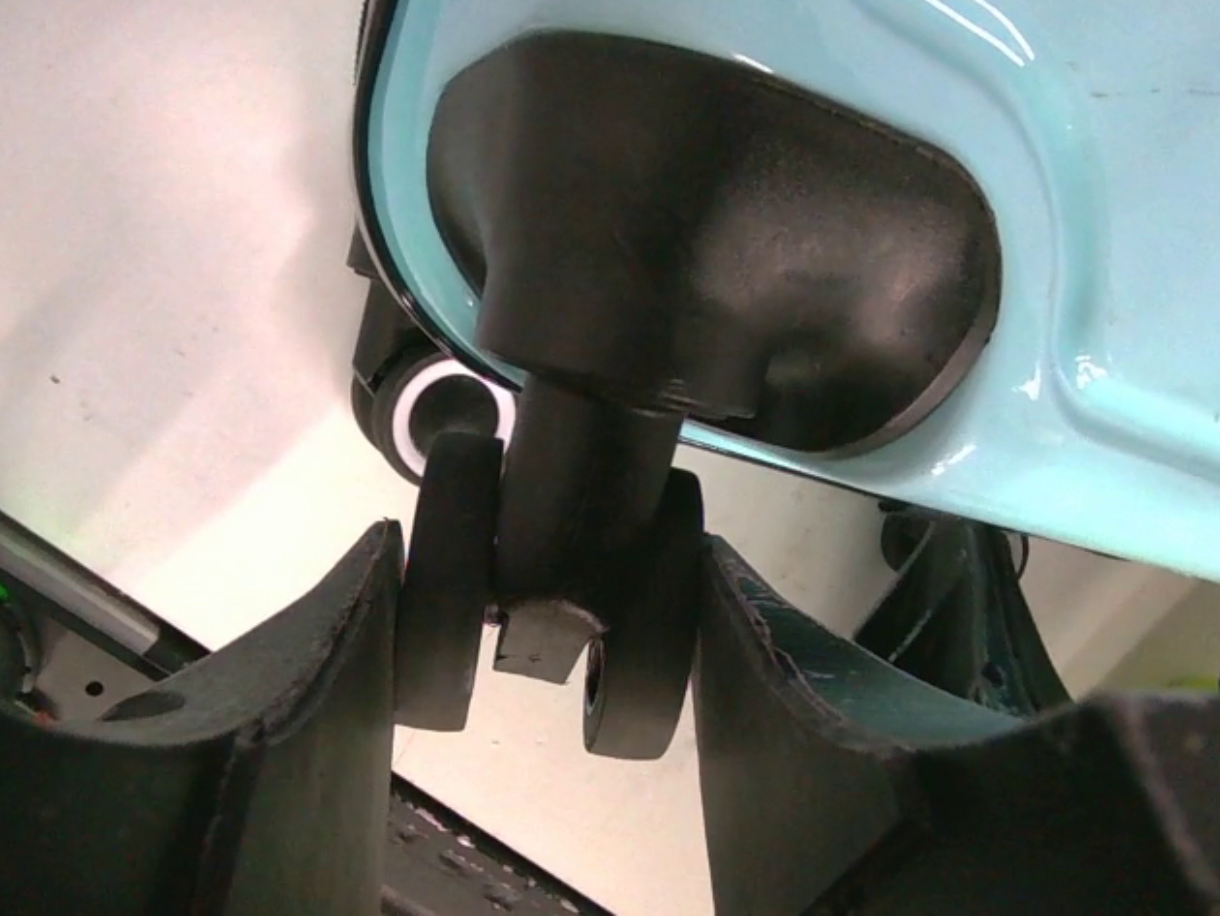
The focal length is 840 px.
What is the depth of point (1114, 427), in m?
0.13
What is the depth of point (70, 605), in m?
0.31
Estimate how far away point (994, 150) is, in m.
0.11
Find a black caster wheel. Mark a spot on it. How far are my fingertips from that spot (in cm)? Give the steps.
Where the fingertips would meet: at (557, 552), depth: about 14.9 cm
Black caster wheel: at (641, 653), depth: about 12.9 cm
Ahead = object depth - fingertip depth = 12.9 - 14.9 = -2.0 cm
Right of the fingertips: about 1.3 cm
Down from the fingertips: about 1.3 cm
Distance = sqrt(ahead^2 + right^2 + down^2) = sqrt((-2.0)^2 + 1.3^2 + 1.3^2) = 2.7 cm
